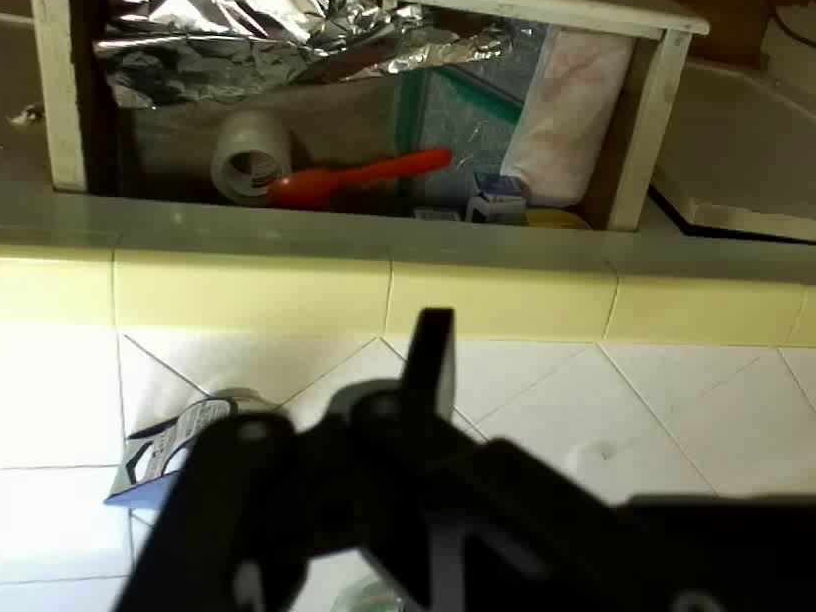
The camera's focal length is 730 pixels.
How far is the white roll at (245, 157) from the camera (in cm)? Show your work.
Real size ≈ 5.5 cm
Edge pixels: (213, 157), (290, 157)
Apparent size = 290 - 213 = 77 px
Depth = focal length · real size / apparent size = 730 · 5.5 / 77 = 52.1 cm
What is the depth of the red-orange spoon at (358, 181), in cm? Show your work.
Real size ≈ 14.6 cm
Edge pixels: (269, 197), (440, 168)
Apparent size = √((440 - 269)² + (197 - 168)²) = 173 px
Depth = focal length · real size / apparent size = 730 · 14.6 / 173 = 61.6 cm
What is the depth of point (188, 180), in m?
0.590
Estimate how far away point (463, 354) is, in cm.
49.6
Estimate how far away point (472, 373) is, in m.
0.507
